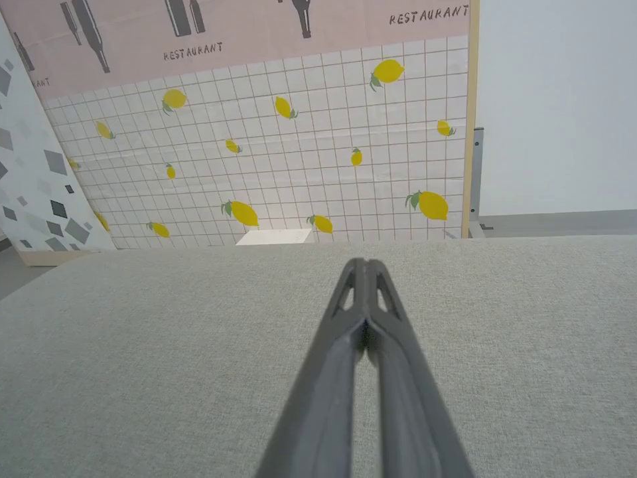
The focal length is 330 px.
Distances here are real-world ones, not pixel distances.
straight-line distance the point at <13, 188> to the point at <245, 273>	1.411m.
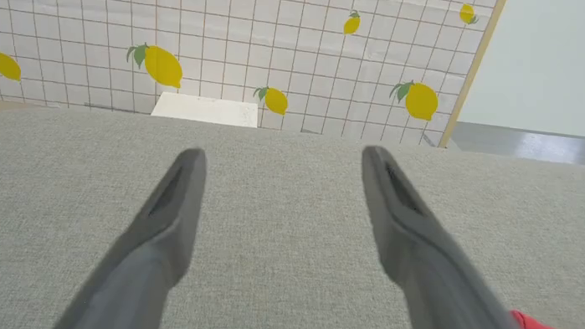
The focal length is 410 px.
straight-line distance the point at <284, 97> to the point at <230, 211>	0.662m.
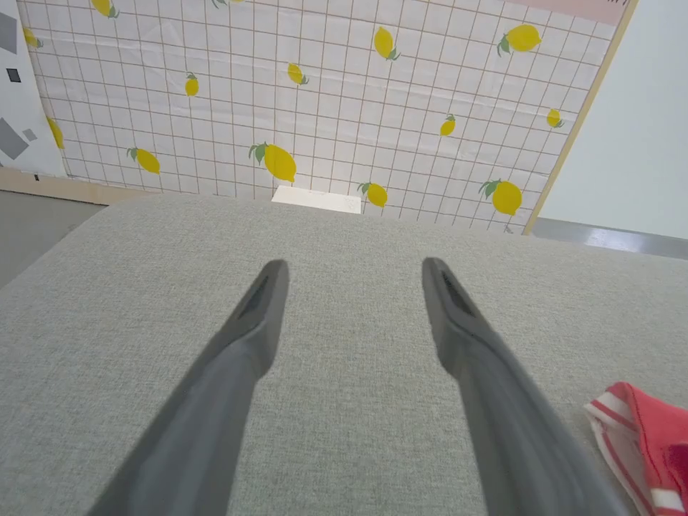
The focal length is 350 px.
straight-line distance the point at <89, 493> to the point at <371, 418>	0.140m.
